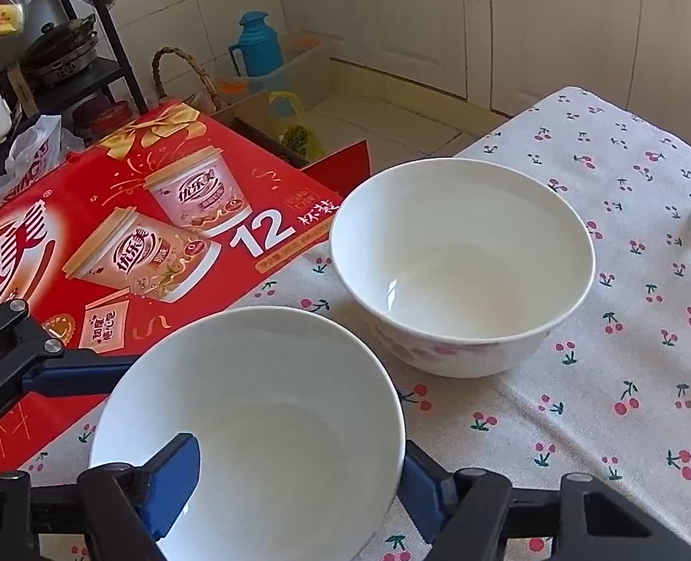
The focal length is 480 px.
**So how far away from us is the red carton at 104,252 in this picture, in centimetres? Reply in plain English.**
From the lens, the red carton at 104,252 is about 35.0 cm away.

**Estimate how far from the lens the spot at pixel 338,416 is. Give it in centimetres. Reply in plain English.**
From the viewpoint of this photo, the spot at pixel 338,416 is 16.1 cm away.

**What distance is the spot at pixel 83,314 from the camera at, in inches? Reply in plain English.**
Along the camera's viewing axis, the spot at pixel 83,314 is 12.1 in out.

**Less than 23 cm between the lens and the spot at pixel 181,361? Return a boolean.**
True

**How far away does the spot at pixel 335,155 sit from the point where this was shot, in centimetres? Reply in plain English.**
The z-distance from the camera to the spot at pixel 335,155 is 70.1 cm.

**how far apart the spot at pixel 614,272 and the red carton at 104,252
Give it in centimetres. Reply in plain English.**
A string stretched from the spot at pixel 614,272 to the red carton at 104,252 would measure 35.6 cm.

